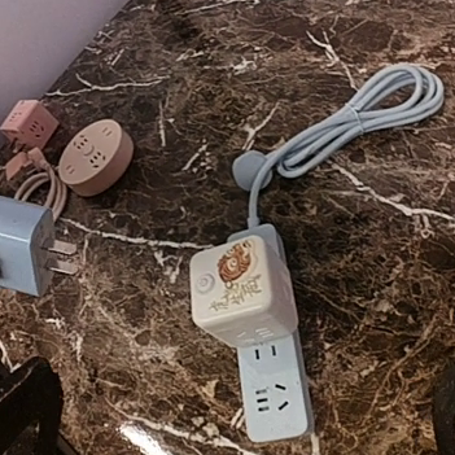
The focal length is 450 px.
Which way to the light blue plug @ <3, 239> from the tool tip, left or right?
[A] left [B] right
A
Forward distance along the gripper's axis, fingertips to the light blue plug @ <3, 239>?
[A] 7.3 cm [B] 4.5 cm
A
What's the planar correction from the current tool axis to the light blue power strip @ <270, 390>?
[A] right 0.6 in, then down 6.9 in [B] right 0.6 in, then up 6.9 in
A
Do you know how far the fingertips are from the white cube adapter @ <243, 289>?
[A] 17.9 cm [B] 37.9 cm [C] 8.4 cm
A
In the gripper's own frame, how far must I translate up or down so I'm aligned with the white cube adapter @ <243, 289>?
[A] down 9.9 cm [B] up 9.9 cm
A
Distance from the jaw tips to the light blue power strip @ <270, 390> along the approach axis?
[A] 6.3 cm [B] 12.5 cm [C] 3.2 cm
B
